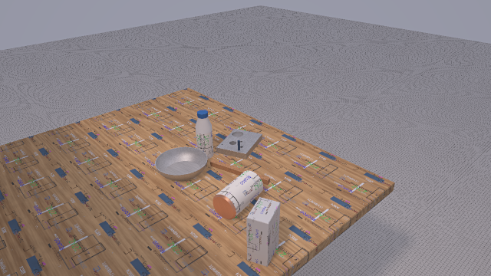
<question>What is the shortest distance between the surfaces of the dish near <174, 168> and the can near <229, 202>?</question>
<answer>About 109 mm</answer>
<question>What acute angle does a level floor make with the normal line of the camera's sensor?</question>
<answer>About 29°</answer>
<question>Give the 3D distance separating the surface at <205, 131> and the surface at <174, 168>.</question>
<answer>About 135 mm</answer>
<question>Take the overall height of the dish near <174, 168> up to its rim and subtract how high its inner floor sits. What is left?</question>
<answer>About 34 mm</answer>
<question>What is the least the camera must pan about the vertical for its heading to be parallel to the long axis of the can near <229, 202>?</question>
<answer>About 35°</answer>
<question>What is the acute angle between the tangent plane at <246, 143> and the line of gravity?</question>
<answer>About 90°</answer>
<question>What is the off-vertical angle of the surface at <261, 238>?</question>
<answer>About 0°</answer>
